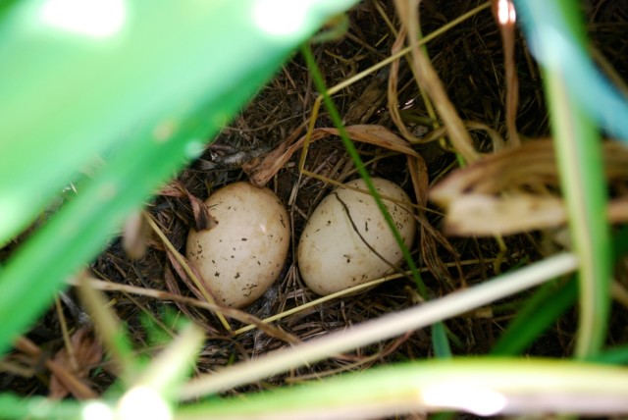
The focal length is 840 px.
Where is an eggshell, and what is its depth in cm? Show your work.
Pixel: (240, 243)
Opposite edges: (225, 305), (255, 186)
Apparent size = sqrt((255 - 225)^2 + (305 - 186)^2) = 123 px
Real size: about 4.9 cm
Distance = focal length * real size / apparent size = 840 * 4.9 / 123 = 33.5 cm
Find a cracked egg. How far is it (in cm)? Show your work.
Pixel: (353, 237)
Opposite edges: (304, 281), (404, 192)
Apparent size = sqrt((404 - 304)^2 + (281 - 192)^2) = 134 px
Real size: about 5.3 cm
Distance = focal length * real size / apparent size = 840 * 5.3 / 134 = 33.2 cm
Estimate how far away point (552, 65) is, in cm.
20.9
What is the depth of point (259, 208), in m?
0.338
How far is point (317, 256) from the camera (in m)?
0.336
